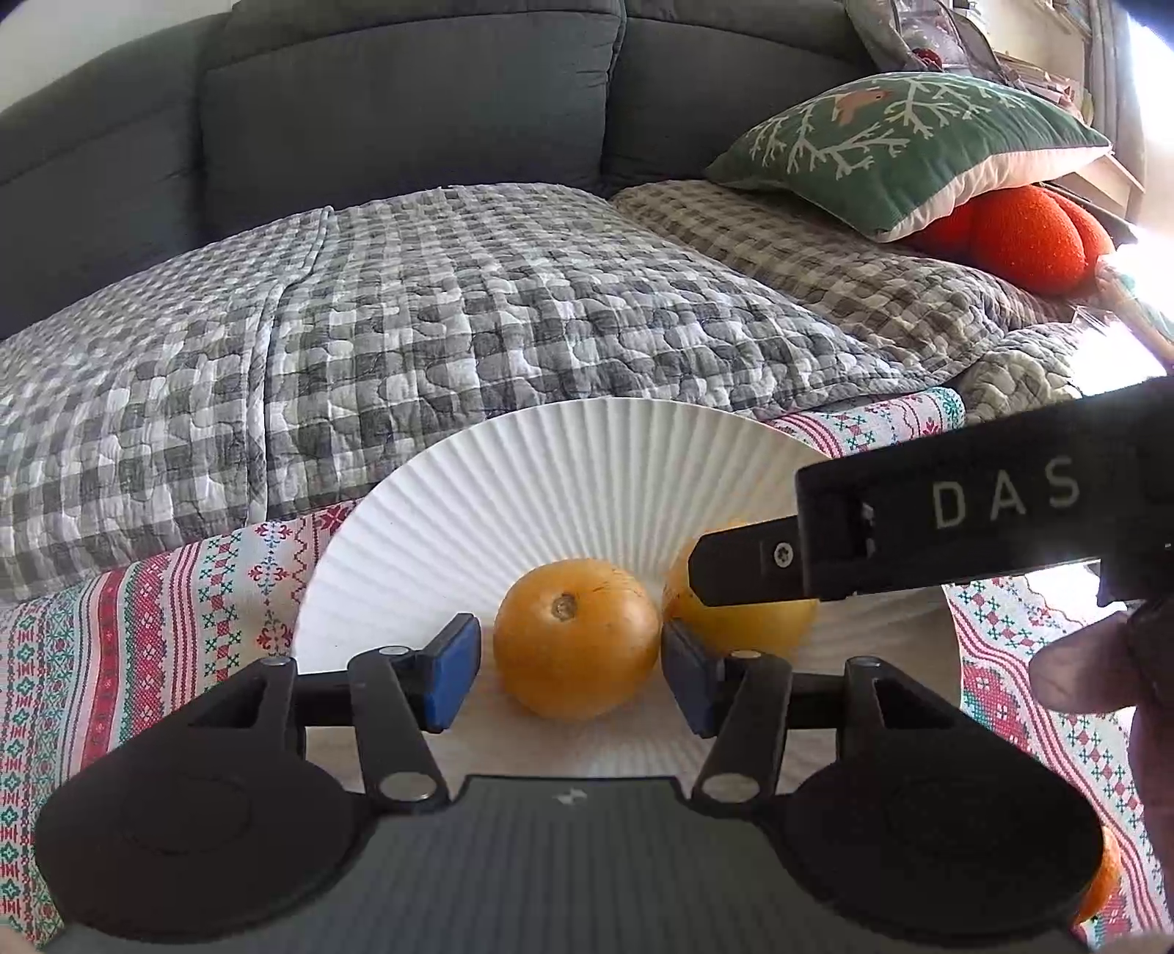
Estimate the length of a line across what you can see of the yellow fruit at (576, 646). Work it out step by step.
Physical size ≈ 4.6 cm
Edges: (576, 559), (576, 719)
Apparent size = 719 - 559 = 160 px
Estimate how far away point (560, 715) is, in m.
0.150
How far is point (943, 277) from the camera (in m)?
0.312
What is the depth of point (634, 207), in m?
0.614
